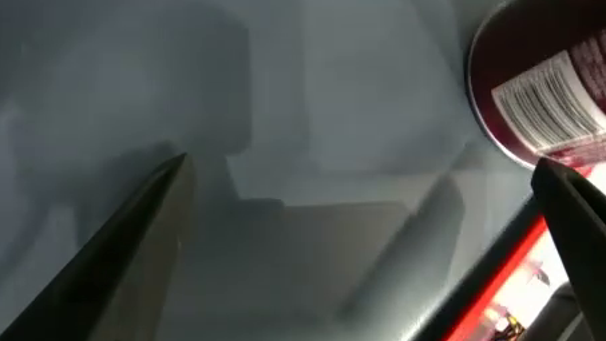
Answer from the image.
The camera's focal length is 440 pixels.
Estimate the distance between the camera and the spot at (221,194).
a) 226 millimetres
b) 368 millimetres
c) 139 millimetres
-> c)
dist the spot at (121,71) to the spot at (226,277)?
a) 7 millimetres
b) 15 millimetres
c) 33 millimetres
d) 71 millimetres
-> d)
depth from camera for the spot at (428,103)
a) 151 millimetres
b) 247 millimetres
-> a)
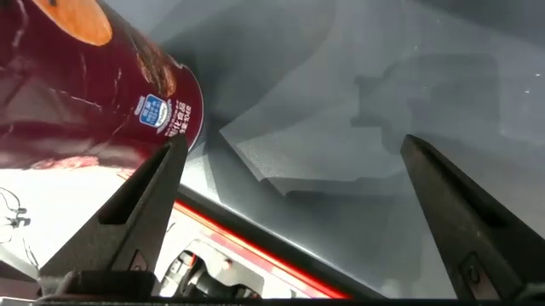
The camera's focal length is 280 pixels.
Estimate the distance between the camera and the spot at (503,138).
a) 27 millimetres
b) 125 millimetres
c) 12 millimetres
d) 58 millimetres
-> b)
dist the spot at (238,229) to the spot at (428,39)?
a) 130 millimetres
b) 270 millimetres
-> a)
depth from camera for the spot at (428,39)
a) 296 millimetres
b) 61 millimetres
c) 135 millimetres
d) 650 millimetres
-> c)
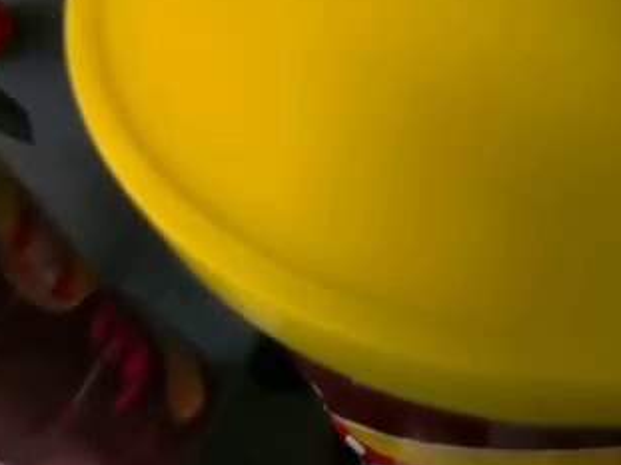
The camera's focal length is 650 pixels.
Estimate the distance between the camera and the spot at (20,78).
a) 221 millimetres
b) 105 millimetres
c) 467 millimetres
d) 50 millimetres
-> c)
dist the spot at (20,78) to the spot at (42,74)? In mm, please.
-> 15 millimetres.
depth from camera for the spot at (30,90)
a) 458 millimetres
b) 279 millimetres
-> a)
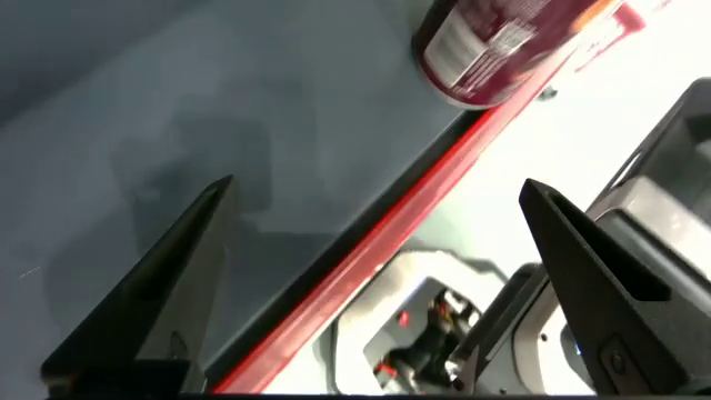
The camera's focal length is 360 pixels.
Estimate the distance between the camera and the spot at (569,308).
a) 28 millimetres
b) 52 millimetres
c) 189 millimetres
d) 100 millimetres
-> d)
dist the spot at (389,350) to the spot at (500,68)?
a) 888 millimetres
b) 1301 millimetres
c) 1906 millimetres
-> a)
depth from camera for the spot at (90,202)
a) 90 millimetres
b) 158 millimetres
-> b)
